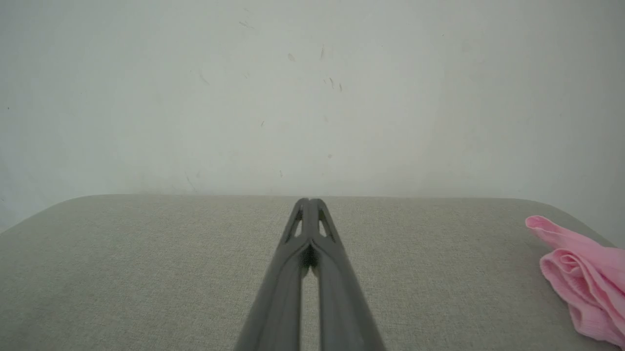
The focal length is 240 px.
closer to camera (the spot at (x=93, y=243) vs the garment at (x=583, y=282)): the garment at (x=583, y=282)
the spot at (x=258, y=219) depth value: 15.1 inches
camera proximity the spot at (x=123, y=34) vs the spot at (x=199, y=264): the spot at (x=199, y=264)
